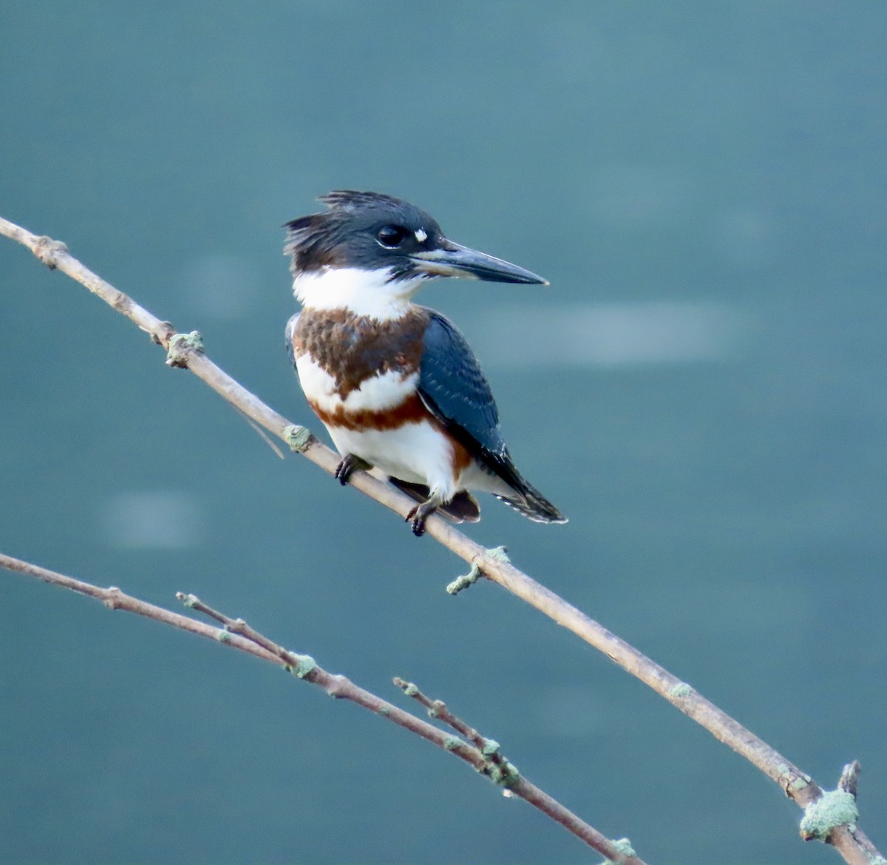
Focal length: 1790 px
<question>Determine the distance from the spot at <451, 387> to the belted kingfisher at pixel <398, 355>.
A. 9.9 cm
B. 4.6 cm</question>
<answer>B.</answer>
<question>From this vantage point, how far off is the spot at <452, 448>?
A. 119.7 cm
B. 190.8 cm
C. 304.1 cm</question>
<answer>A.</answer>
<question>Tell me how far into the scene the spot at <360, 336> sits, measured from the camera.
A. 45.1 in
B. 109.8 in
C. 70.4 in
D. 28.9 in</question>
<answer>A.</answer>
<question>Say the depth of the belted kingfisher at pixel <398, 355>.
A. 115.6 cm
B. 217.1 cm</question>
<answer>A.</answer>
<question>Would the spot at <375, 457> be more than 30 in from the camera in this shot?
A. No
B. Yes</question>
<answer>B.</answer>
